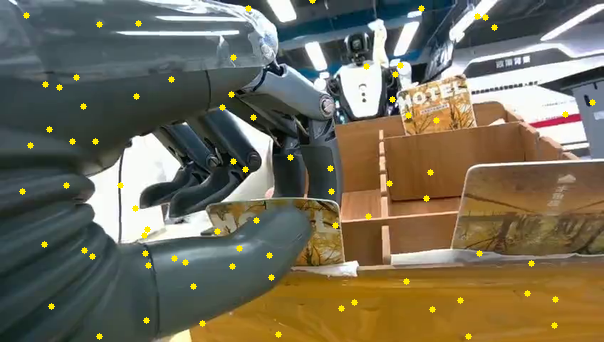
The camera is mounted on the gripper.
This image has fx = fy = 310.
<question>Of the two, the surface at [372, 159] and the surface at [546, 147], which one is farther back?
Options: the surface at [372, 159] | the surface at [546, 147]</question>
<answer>the surface at [372, 159]</answer>
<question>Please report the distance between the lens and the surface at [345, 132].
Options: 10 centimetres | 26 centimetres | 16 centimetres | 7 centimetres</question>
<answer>26 centimetres</answer>
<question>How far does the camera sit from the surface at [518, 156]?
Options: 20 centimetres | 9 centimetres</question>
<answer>20 centimetres</answer>
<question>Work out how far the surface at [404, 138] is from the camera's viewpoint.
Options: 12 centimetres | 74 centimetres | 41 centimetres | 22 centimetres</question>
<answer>22 centimetres</answer>
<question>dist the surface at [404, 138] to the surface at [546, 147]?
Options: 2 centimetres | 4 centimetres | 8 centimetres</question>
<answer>8 centimetres</answer>
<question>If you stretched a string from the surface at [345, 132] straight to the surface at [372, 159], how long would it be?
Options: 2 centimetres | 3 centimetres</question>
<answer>3 centimetres</answer>
